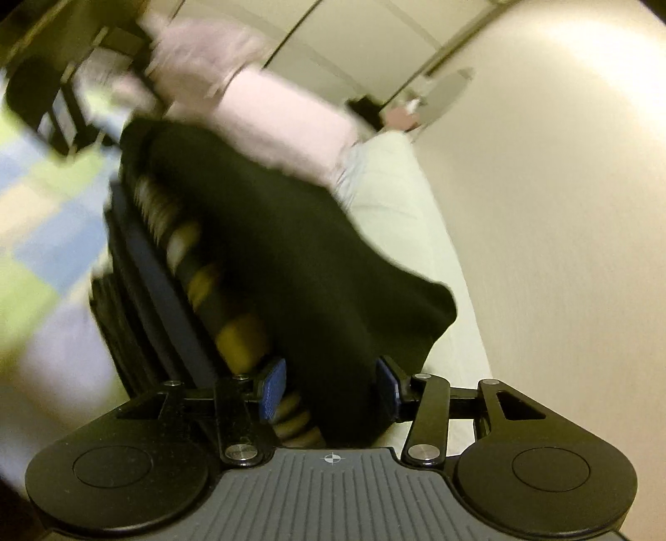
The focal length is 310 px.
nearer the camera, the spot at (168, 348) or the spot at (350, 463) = the spot at (350, 463)
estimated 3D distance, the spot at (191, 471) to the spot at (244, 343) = 126 mm
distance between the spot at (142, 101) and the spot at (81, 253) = 561 mm
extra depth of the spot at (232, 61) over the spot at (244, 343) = 440 mm
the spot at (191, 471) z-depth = 49 mm
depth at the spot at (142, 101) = 631 mm
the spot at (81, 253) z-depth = 375 mm
